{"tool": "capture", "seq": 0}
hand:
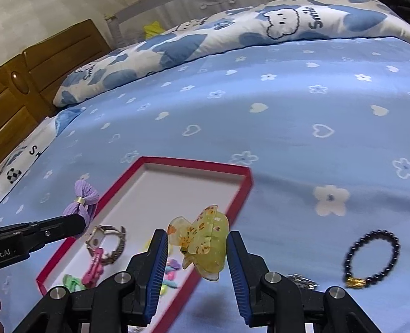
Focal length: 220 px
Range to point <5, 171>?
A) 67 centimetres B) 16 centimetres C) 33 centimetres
A
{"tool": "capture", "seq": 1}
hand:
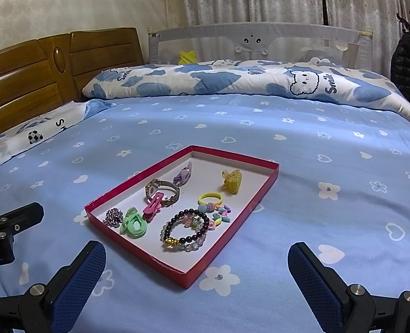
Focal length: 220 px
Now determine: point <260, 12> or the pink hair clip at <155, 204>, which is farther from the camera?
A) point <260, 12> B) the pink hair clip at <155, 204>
A
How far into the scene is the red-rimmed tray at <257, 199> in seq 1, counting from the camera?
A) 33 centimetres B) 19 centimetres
A
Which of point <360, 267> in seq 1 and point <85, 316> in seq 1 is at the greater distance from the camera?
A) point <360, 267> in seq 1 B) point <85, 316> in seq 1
A
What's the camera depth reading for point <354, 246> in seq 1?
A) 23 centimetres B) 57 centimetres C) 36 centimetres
A
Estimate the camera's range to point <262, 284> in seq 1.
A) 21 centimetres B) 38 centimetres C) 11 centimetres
A
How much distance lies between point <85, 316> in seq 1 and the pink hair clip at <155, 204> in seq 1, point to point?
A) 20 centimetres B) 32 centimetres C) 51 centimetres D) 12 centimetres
A
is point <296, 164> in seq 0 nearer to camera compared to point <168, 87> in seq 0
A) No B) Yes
B
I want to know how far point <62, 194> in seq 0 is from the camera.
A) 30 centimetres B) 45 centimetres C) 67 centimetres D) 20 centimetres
B
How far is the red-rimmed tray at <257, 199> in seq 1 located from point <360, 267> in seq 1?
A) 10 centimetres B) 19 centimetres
B
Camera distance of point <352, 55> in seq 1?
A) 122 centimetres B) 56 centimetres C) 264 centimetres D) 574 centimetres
A
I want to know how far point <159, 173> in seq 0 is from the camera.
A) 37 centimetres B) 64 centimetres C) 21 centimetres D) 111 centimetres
A
